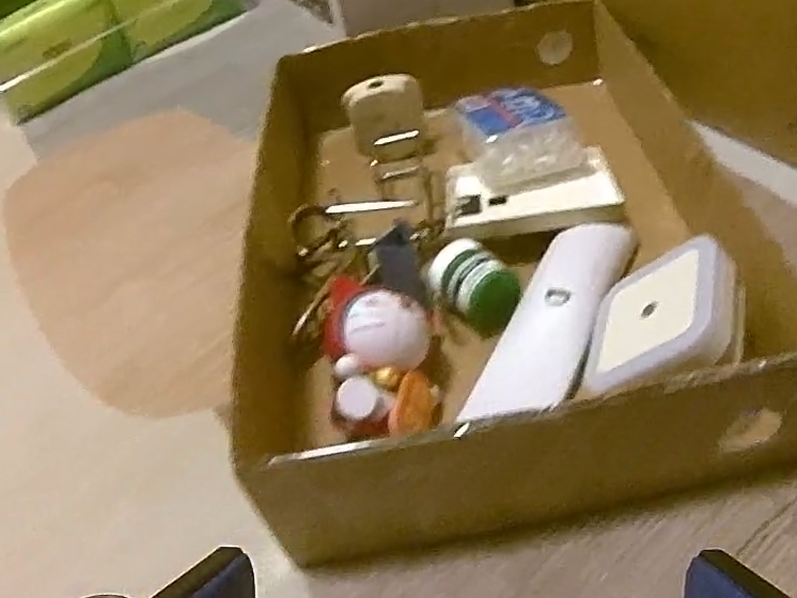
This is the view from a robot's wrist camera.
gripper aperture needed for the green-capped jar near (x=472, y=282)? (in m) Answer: Approx. 0.044 meters
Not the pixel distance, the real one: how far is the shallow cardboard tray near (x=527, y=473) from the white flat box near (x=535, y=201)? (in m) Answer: Approx. 0.191 meters
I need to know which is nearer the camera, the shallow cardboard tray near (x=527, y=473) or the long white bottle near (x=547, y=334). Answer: The shallow cardboard tray
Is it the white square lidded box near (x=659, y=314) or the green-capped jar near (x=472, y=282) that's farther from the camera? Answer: The green-capped jar
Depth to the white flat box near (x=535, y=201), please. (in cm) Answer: Approx. 41.8 centimeters
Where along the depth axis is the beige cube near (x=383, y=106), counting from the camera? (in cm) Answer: Approx. 45.7 centimeters
